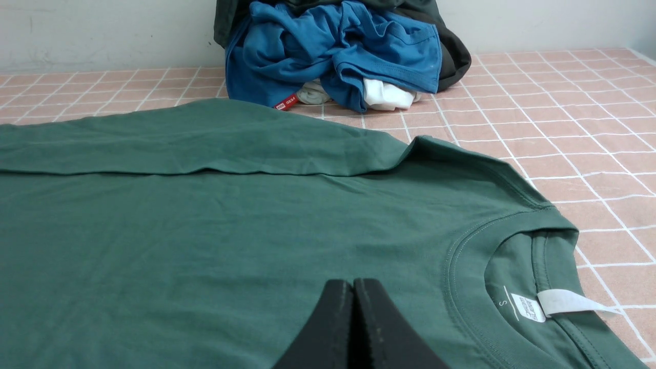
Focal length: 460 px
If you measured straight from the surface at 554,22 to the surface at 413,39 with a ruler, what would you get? In the real scene, the surface at 554,22 and the surface at 413,39 are separated by 29 centimeters, point to point.
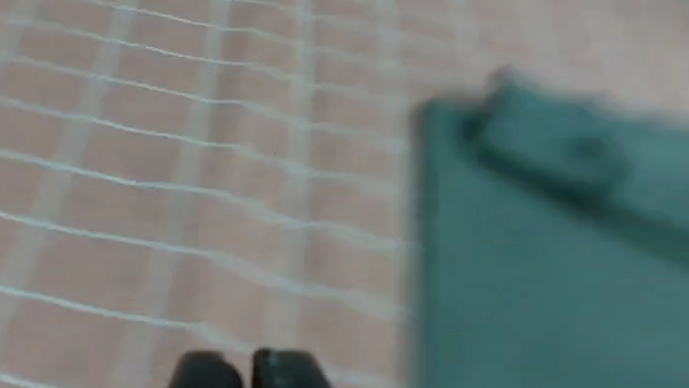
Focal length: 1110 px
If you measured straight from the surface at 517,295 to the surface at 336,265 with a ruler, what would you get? In the real scene, the surface at 517,295 and the surface at 336,265 are separated by 7 centimeters, point to point.
